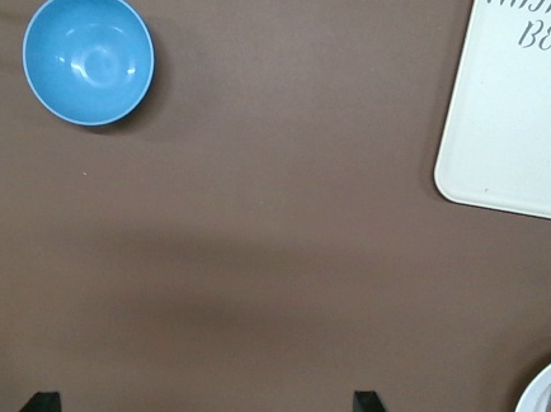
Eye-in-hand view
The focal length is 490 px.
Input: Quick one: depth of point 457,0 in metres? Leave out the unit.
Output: 0.548
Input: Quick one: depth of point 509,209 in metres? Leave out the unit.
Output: 0.582
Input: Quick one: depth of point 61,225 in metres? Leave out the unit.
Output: 0.563
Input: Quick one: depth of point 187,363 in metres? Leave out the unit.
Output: 0.594
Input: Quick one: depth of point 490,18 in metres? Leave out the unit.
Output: 0.549
